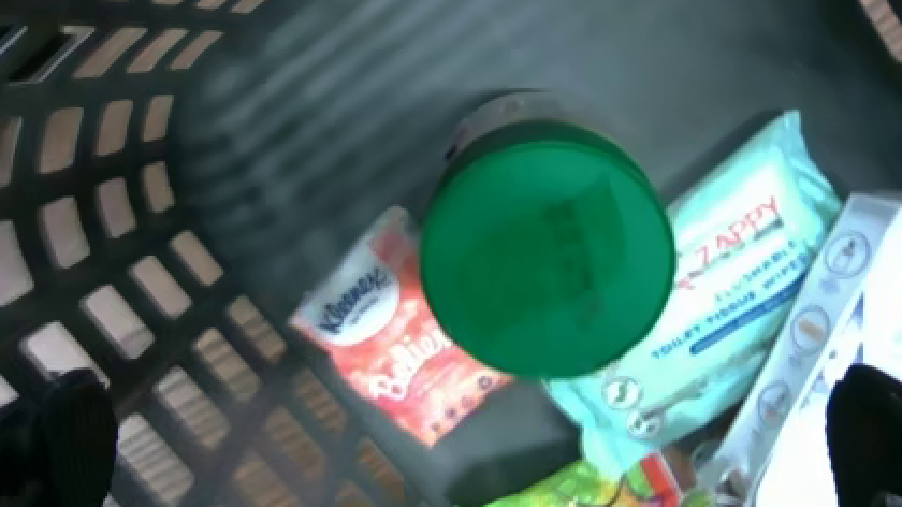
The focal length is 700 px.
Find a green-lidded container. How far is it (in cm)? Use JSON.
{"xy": [550, 258], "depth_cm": 17.2}
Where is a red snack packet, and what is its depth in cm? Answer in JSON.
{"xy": [376, 342], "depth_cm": 24.2}
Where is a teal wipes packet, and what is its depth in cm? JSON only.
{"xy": [744, 258], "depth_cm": 23.8}
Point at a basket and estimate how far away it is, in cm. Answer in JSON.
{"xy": [110, 97], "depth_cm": 21.2}
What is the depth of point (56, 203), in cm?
21.1
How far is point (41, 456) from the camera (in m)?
0.078
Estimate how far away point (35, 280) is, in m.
0.199
